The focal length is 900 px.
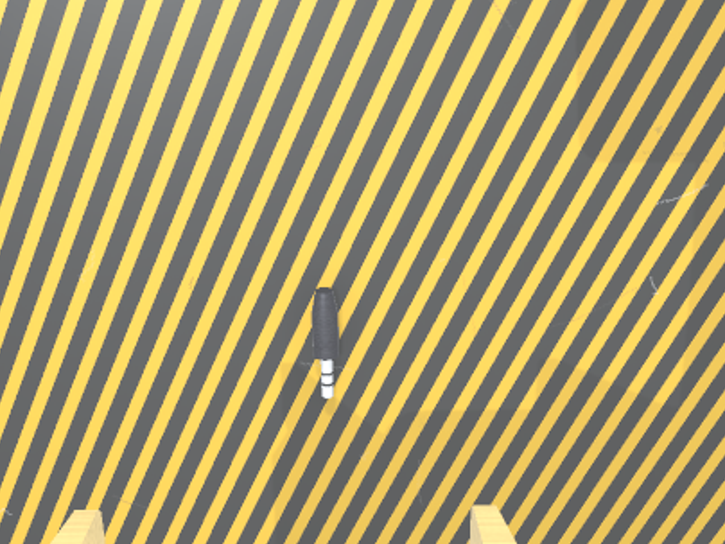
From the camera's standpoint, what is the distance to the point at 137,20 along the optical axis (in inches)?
9.20

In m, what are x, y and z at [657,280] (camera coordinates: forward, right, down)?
(0.265, 0.086, 0.003)

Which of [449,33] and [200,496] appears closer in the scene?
[449,33]

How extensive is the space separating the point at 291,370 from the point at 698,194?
0.128 m

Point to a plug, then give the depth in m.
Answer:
(325,336), 0.258 m

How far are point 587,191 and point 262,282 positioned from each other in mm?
96

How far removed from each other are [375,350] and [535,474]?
0.222 ft

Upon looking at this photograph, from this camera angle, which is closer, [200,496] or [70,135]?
[70,135]

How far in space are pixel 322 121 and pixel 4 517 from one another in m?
0.165

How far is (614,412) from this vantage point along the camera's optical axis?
0.280 meters

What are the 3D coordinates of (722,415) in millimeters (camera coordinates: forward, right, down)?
(281, 111, 45)

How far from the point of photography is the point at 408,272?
26.1 centimetres

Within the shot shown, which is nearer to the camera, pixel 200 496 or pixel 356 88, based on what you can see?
pixel 356 88

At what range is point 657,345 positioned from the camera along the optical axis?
0.893 feet

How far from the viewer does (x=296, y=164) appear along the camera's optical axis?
249 mm

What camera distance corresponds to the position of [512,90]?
0.244 m

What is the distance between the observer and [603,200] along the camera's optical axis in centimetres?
25.6

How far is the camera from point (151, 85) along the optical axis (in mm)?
240
